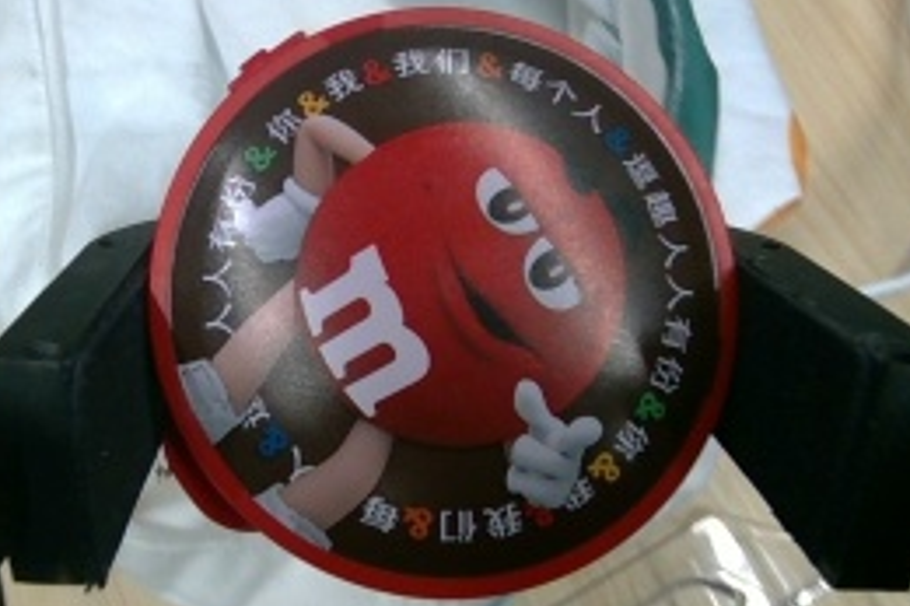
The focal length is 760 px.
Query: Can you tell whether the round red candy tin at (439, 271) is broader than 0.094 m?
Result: No
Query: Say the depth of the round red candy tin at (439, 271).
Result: Roughly 8 cm from the viewpoint.
